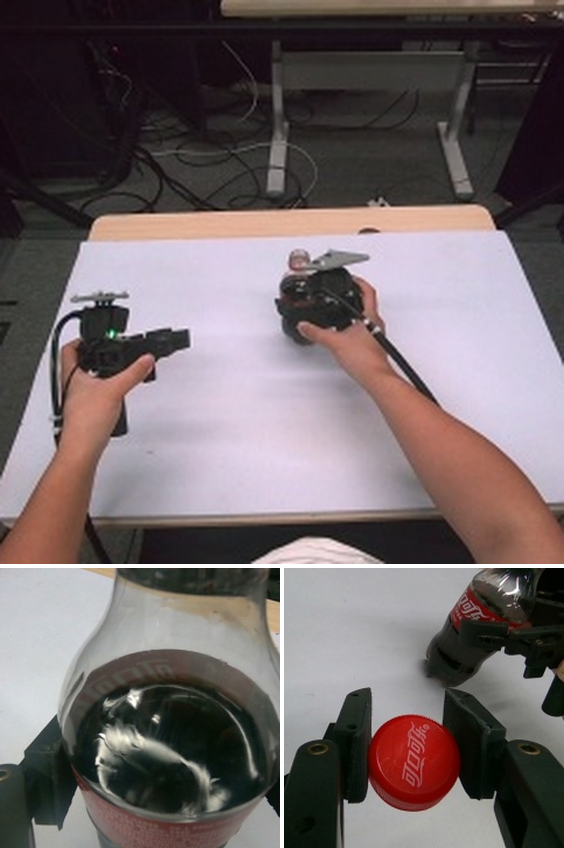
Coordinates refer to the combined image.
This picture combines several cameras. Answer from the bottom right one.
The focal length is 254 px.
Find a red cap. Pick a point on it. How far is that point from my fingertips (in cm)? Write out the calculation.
Where the fingertips would meet: pixel (411, 724), depth: about 11.4 cm
Red cap: pixel (414, 762), depth: about 8.4 cm
Forward = object depth - fingertip depth = 8.4 - 11.4 = -3.0 cm
Right of the fingertips: about -0.2 cm
Down from the fingertips: about 1.0 cm
Distance = sqrt(forward^2 + right^2 + down^2) = sqrt((-3.0)^2 + (-0.2)^2 + 1.0^2) = 3.2 cm
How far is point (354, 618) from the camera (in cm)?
28.7
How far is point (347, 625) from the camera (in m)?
0.278
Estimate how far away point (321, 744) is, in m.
0.075
